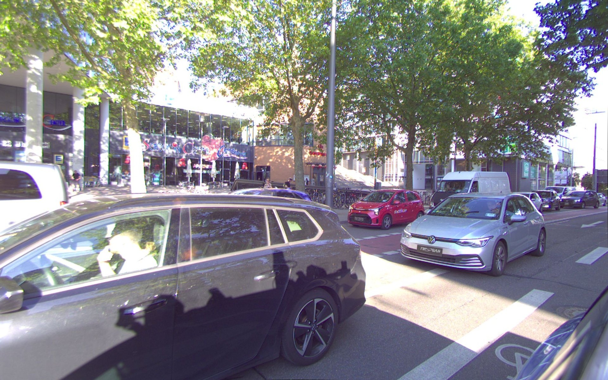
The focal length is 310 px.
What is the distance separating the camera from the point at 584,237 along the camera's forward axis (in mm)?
9752

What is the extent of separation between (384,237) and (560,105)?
26309 millimetres

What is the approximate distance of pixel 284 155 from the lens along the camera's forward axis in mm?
45063

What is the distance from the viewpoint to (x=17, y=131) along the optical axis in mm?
30628

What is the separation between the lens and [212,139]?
4263 centimetres

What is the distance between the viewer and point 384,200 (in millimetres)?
11886

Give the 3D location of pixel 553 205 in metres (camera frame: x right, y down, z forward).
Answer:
(19.01, 1.41, 23.62)

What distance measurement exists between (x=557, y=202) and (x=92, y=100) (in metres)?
30.7

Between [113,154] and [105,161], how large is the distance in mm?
1589

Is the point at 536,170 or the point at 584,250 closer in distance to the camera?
the point at 584,250

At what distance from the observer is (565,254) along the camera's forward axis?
713 centimetres

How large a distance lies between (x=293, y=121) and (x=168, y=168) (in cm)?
2602

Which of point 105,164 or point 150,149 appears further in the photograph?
point 150,149

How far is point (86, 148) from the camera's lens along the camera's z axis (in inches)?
1322

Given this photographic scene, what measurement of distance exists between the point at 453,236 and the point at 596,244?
6.08 m

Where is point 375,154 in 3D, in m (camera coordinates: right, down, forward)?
(7.91, -3.22, 32.83)

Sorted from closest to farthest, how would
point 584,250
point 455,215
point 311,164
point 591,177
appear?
point 455,215 → point 584,250 → point 311,164 → point 591,177

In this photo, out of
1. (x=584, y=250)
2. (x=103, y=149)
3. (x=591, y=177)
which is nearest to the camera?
(x=584, y=250)

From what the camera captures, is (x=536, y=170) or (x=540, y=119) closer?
(x=540, y=119)

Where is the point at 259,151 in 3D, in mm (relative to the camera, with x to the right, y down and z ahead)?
(-5890, -4882, 46113)

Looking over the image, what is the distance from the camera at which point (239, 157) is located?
148 feet

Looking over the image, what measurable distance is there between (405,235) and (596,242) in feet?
22.5

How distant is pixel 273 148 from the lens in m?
45.3
